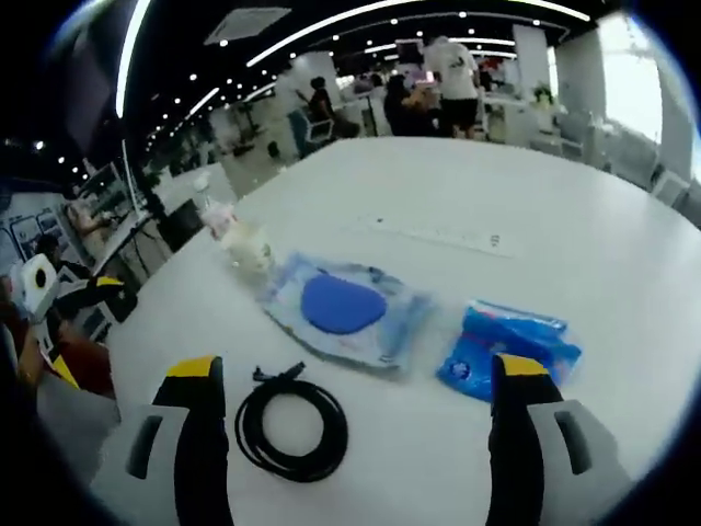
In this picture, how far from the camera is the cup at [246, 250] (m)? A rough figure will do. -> 0.30
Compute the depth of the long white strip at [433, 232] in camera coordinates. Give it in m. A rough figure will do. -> 0.34
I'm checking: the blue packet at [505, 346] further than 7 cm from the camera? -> yes
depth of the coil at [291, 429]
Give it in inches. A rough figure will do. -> 7
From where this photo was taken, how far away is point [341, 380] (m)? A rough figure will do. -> 0.21
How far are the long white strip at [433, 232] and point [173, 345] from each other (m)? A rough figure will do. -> 0.46
